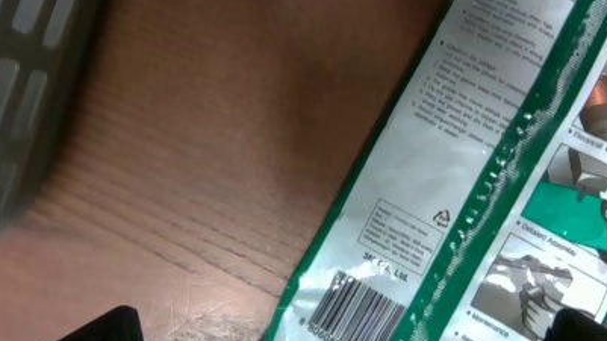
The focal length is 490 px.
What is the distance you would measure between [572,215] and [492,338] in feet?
0.22

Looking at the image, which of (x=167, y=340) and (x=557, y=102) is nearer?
(x=557, y=102)

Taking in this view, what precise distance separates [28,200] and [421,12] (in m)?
0.21

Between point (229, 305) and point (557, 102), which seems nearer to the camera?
point (557, 102)

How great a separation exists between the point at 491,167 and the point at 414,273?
0.06 meters

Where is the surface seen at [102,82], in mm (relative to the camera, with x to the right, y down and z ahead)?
(-97, -43, 245)

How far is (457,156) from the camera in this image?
0.23m

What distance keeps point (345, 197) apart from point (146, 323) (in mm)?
113

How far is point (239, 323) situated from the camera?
0.24 meters

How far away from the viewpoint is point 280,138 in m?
0.24

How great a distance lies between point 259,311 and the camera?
240mm

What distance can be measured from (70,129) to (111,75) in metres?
0.03

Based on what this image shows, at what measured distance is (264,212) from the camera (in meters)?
0.24

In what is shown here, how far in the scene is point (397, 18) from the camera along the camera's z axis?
0.24m

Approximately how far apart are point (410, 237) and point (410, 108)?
0.06 metres

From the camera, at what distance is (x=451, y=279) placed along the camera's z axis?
8.77 inches

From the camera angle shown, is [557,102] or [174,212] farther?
[174,212]

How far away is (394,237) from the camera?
0.23 metres

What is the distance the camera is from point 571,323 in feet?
0.27

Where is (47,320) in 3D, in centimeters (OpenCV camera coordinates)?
(-12.1, 7.1, 24.3)

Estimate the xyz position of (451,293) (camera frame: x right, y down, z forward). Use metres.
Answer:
(0.069, 0.057, 0.223)
